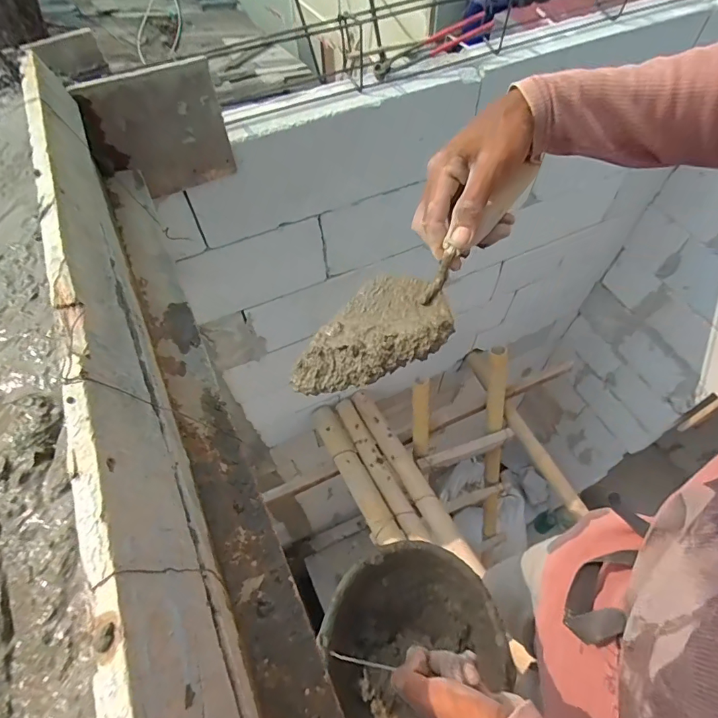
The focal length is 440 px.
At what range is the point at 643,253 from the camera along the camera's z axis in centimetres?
149.3

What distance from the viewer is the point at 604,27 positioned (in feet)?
2.874

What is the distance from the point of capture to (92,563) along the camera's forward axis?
21.7cm

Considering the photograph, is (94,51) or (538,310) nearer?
(94,51)

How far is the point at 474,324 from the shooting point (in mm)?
1632

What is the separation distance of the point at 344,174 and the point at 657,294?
51.15 inches

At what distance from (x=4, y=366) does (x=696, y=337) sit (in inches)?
71.17

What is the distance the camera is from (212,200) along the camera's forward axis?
773mm

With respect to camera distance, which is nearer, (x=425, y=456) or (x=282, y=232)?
(x=282, y=232)

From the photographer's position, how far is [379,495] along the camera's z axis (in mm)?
1338

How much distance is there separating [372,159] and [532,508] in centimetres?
240.8

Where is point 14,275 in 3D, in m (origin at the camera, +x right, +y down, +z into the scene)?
(-0.303, -0.074, 0.383)

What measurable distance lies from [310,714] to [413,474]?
1.120 metres

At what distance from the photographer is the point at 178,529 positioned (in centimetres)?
28.6

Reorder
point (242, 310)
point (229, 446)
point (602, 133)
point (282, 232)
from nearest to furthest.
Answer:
point (602, 133), point (229, 446), point (282, 232), point (242, 310)

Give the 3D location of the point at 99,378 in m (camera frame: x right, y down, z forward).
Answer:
(-0.171, 0.013, 0.286)

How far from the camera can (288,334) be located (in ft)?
3.747

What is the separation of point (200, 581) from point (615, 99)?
0.452 m

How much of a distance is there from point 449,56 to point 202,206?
0.524 m

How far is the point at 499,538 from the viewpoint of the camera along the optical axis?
2.006 m

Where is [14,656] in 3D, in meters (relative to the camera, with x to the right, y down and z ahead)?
(-0.182, 0.157, 0.231)

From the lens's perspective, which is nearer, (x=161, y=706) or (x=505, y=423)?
(x=161, y=706)

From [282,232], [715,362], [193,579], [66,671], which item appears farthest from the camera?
[715,362]
